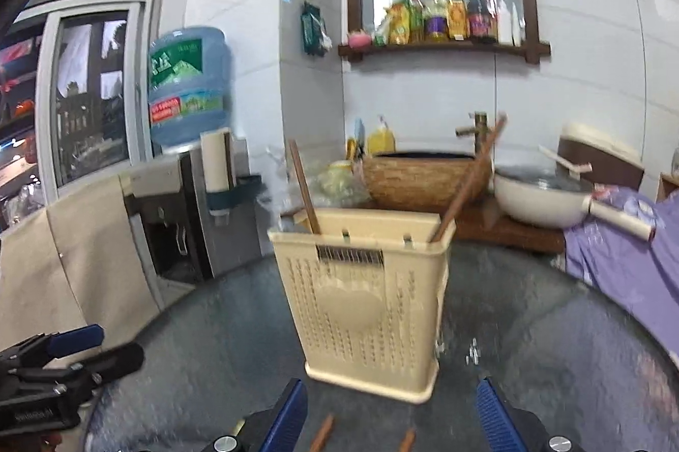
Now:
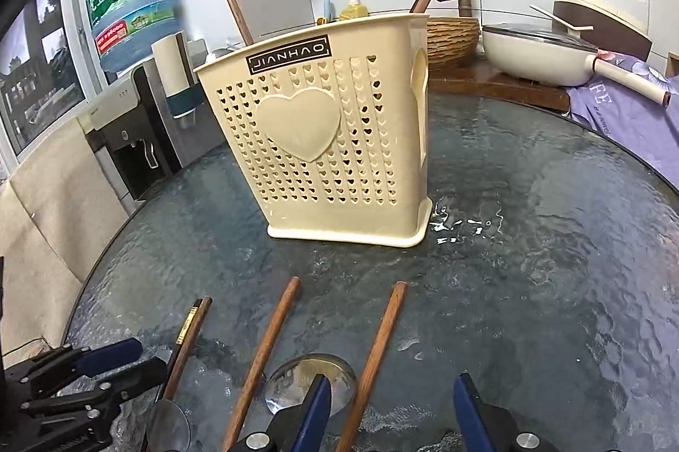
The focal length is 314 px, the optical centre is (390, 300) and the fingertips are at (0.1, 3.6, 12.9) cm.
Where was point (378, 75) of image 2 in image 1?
[414, 287]
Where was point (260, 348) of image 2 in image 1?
out of view
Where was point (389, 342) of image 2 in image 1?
out of view
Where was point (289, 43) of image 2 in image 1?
[353, 247]
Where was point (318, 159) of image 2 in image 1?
[359, 330]
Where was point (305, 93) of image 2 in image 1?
[359, 286]
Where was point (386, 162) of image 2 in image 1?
[411, 341]
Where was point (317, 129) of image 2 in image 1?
[363, 313]
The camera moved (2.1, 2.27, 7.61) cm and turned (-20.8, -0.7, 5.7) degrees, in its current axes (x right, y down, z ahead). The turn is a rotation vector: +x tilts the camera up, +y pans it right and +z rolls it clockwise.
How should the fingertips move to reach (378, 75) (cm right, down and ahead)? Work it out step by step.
Match in image 1: (414, 287)
Lens distortion: too large to triangulate
Estimated depth ≈ 12.6 cm
Right of the camera ≈ -0.6 cm
Down from the camera ≈ -11.1 cm
From the fingertips = (right, down, depth) - fingertips = (-0.6, -11.1, 12.6) - (0.1, 3.6, 12.9) = (-0.7, -14.7, -0.3) cm
If I closed now, would that point be between the fingertips? no
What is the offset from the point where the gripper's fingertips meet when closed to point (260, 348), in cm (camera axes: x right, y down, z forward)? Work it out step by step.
Match in image 1: out of view, so can't triangulate
Estimated depth ≈ 17.8 cm
Right of the camera ≈ -7.9 cm
Down from the camera ≈ 2.9 cm
From the fingertips = (right, down, depth) - fingertips = (-7.9, 2.9, 17.8) - (0.1, 3.6, 12.9) = (-8.0, -0.7, 4.9) cm
If I closed now, would that point be between the fingertips? no
